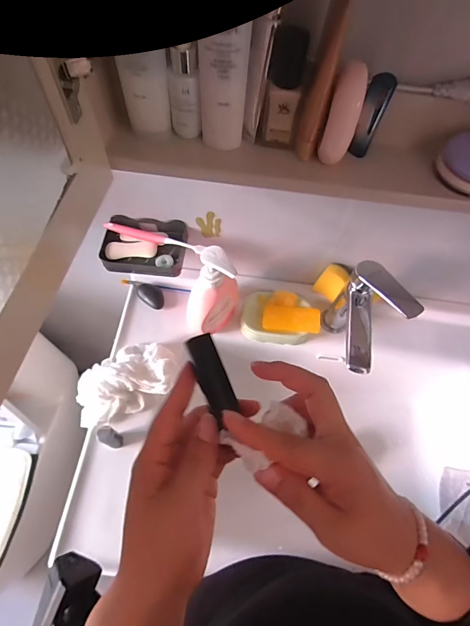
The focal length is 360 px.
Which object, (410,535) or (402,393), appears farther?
(402,393)

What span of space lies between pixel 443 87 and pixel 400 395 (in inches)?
23.16

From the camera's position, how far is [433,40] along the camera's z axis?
1.176 ft

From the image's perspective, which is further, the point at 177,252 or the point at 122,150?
the point at 177,252

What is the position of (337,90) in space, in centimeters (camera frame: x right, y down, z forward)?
(9.4, -20.3, 32.6)

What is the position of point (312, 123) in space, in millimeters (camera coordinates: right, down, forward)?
(75, -186, 351)

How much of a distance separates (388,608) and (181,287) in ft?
1.870

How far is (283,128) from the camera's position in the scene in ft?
1.229

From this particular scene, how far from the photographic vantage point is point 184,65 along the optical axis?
0.334 meters

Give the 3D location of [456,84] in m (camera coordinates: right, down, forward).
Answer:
(0.221, -0.229, 0.357)

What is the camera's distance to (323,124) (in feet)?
1.136

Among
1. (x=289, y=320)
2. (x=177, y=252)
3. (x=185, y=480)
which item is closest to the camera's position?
(x=185, y=480)

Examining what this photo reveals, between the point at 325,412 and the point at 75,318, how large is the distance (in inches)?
36.72

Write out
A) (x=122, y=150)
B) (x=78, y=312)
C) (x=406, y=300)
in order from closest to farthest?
(x=122, y=150) < (x=406, y=300) < (x=78, y=312)

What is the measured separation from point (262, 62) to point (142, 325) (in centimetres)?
46.4

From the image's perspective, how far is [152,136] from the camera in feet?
1.280

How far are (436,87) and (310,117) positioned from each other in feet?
0.450

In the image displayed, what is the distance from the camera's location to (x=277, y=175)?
414mm

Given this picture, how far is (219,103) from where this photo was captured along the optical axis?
1.122ft

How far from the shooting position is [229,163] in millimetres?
415

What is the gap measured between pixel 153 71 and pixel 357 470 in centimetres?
38.2

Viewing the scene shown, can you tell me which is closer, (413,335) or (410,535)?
(410,535)

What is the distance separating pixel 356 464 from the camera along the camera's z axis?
9.68 inches
